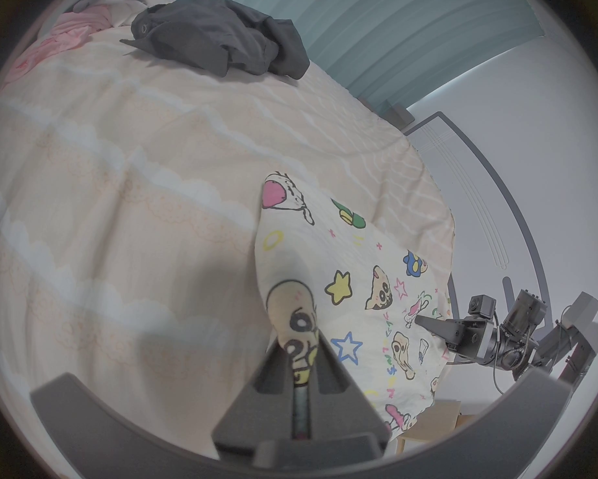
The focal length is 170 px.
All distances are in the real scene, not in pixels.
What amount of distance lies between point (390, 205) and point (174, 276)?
0.371 m

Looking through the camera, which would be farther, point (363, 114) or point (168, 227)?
point (363, 114)

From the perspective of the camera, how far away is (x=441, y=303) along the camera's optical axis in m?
0.380

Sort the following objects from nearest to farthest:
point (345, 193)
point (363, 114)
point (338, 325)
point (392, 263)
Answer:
point (338, 325) < point (392, 263) < point (345, 193) < point (363, 114)

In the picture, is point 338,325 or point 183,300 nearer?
point 183,300

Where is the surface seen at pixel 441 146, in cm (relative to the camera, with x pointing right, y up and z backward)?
(91.0, 59.8, -78.2)

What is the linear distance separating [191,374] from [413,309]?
0.731 ft

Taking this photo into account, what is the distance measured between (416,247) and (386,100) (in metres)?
1.552

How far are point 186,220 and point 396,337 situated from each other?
0.204 metres

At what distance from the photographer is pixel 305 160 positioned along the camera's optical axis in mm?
185

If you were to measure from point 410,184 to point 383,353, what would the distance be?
0.533 meters

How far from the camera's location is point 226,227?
3.97 inches

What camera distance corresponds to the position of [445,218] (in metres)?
0.444

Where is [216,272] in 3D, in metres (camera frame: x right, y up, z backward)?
(-0.045, -0.018, -0.086)

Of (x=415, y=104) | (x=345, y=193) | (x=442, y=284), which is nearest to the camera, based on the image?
(x=345, y=193)

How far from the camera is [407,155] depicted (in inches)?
21.60

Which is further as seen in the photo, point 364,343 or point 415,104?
point 415,104

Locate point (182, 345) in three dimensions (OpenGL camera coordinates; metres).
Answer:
(-0.056, -0.050, -0.062)

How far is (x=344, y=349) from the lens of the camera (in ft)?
0.318

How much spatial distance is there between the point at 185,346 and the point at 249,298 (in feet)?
0.141

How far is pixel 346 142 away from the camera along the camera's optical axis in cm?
30.3

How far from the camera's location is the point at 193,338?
2.61 inches

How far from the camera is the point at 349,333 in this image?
0.104 metres
